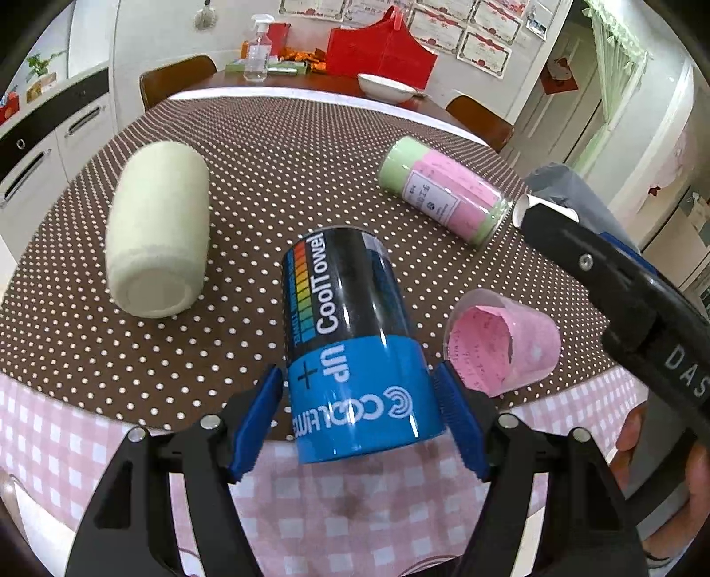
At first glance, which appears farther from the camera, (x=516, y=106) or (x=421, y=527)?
(x=516, y=106)

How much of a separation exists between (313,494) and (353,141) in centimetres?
42.5

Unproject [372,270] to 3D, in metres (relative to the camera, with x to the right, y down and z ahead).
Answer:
(0.007, -0.012, 0.125)

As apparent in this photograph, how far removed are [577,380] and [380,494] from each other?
235 millimetres

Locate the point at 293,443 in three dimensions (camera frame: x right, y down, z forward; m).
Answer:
(-0.035, 0.080, 0.132)

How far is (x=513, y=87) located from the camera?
3.175 feet

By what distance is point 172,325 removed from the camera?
5.93 inches

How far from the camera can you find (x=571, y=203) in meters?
0.584

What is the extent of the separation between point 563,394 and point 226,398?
28.1 centimetres

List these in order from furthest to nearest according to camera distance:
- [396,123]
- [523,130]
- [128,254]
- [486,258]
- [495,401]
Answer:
[523,130] > [396,123] > [486,258] > [495,401] > [128,254]

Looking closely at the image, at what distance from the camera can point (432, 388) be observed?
0.109 metres

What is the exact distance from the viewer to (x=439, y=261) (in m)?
0.249

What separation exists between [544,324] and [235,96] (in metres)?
0.658

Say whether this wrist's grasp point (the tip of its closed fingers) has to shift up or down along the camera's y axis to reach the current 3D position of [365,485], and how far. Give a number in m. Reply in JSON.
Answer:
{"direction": "down", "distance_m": 0.071}

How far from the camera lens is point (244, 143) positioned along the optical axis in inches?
11.78

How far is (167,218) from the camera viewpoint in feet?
0.386

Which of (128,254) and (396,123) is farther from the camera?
(396,123)

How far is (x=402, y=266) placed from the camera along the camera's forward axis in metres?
0.232

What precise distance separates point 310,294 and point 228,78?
85.0 centimetres

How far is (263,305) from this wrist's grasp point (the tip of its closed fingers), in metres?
0.084

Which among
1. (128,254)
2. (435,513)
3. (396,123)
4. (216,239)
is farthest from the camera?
(396,123)

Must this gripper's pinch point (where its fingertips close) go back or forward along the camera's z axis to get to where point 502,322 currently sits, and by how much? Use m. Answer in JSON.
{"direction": "forward", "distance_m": 0.019}

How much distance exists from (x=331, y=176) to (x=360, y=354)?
0.250m

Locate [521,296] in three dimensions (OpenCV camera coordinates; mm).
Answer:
(177, 0, 257)

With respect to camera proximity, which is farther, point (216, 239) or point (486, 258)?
point (486, 258)

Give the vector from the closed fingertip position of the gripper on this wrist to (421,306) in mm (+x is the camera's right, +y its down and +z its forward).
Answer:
(51, -27, 81)

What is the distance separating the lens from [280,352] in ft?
0.530
